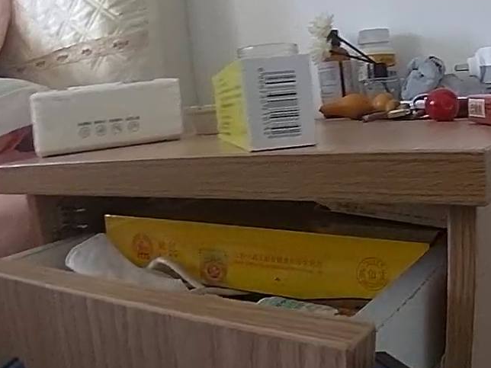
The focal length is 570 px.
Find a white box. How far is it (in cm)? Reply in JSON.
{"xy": [107, 113], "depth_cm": 50.0}
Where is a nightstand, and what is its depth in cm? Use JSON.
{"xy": [256, 171], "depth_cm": 30.4}
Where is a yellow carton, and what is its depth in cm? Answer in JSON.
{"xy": [268, 104], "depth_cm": 30.4}
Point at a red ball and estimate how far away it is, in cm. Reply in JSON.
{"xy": [441, 104], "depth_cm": 44.7}
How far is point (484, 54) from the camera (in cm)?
55.2
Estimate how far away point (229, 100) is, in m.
0.36
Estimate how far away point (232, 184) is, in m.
0.32
